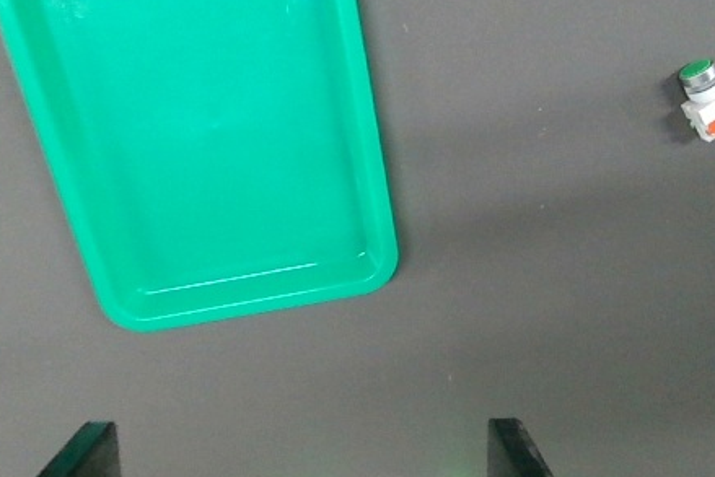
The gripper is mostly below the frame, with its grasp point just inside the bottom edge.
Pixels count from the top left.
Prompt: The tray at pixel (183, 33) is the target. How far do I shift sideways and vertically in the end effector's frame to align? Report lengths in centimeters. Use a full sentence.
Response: In gripper coordinates, pointing the fingers straight at the tray at pixel (183, 33) calls for a shift of 11.9 centimeters to the left and 18.3 centimeters up.

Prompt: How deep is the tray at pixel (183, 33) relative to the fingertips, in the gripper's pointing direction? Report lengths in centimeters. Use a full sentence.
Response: The tray at pixel (183, 33) lies ahead of the gripper tips, along the gripper axis, by 35.2 centimeters.

